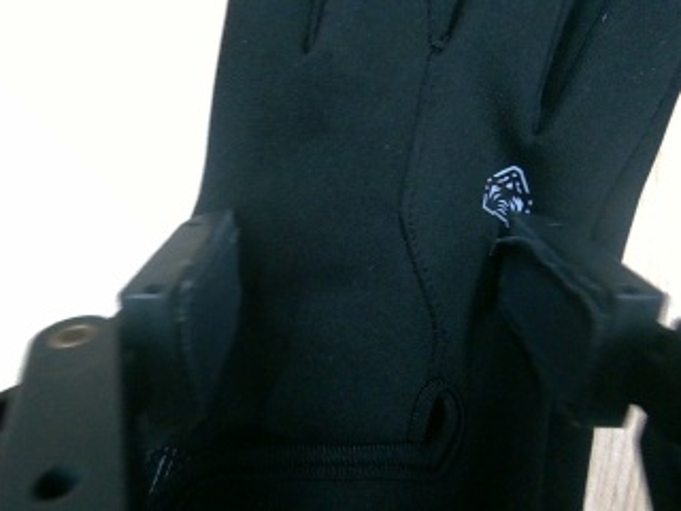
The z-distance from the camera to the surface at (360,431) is 8.6 centimeters.
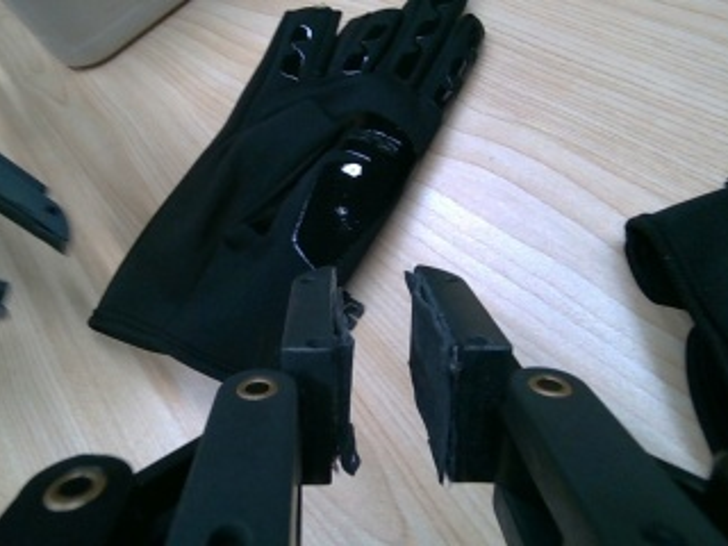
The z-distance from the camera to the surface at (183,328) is 17.6 centimeters.
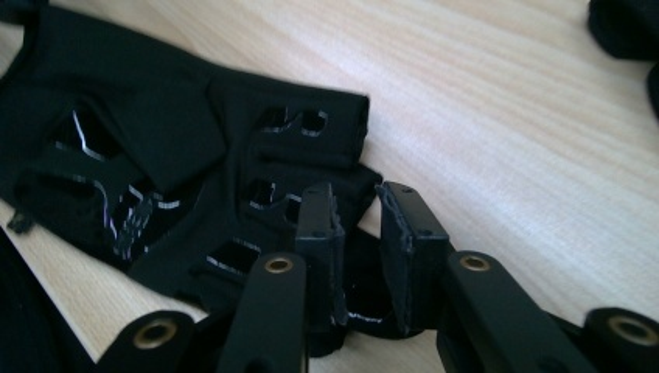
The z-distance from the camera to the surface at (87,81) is 15.1 centimeters.
